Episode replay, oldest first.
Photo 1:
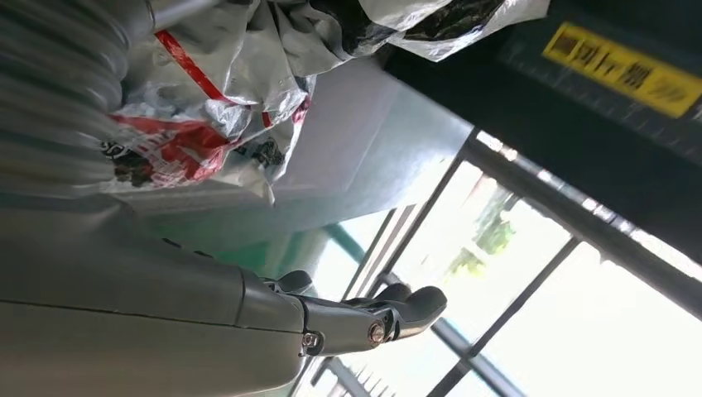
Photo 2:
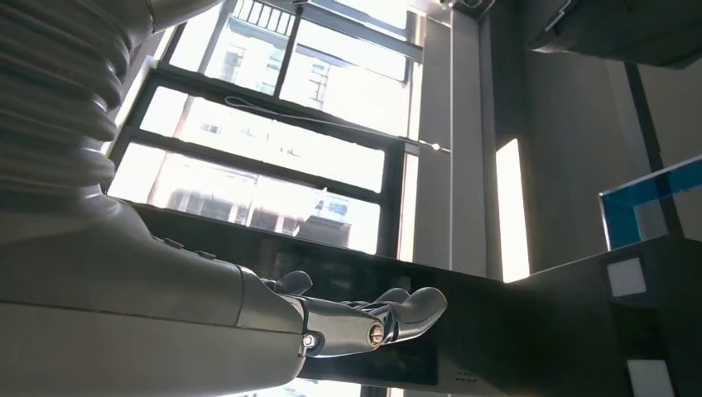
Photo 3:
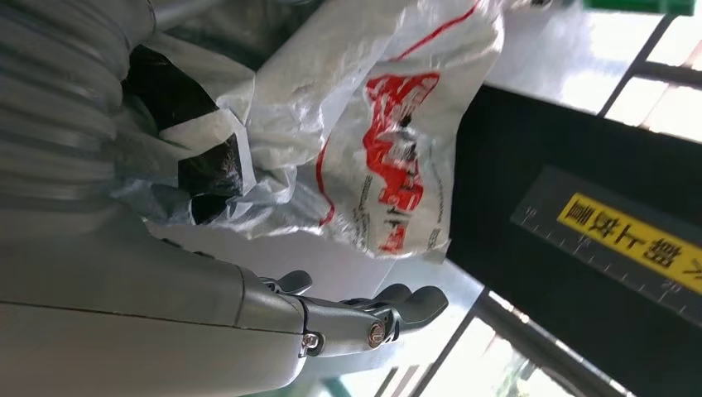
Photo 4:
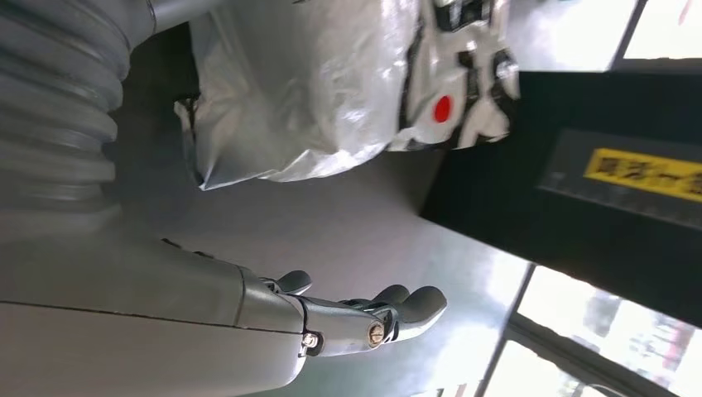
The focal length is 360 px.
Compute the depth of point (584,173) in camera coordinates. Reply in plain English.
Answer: The camera is 0.241 metres from point (584,173).
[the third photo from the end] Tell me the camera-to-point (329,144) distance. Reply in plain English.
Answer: 3.300 metres, roughly.
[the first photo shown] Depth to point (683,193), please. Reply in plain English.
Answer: Roughly 0.216 metres.
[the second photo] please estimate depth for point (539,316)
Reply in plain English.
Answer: Somewhere near 0.448 metres.
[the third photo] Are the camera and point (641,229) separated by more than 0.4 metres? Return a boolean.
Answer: false
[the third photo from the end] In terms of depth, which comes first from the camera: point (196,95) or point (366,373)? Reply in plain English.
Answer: Point (366,373), it seems.
